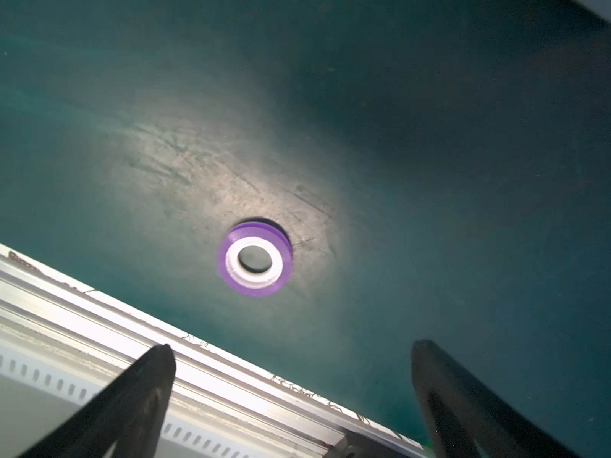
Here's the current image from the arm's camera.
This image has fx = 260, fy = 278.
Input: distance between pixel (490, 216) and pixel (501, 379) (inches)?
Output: 6.0 inches.
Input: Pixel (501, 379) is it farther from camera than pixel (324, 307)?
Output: Yes.
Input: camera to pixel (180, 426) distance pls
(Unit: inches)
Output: 10.2 inches.
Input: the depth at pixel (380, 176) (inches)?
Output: 6.5 inches.
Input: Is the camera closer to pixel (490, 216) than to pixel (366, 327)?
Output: Yes.
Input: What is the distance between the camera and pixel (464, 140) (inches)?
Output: 6.3 inches.
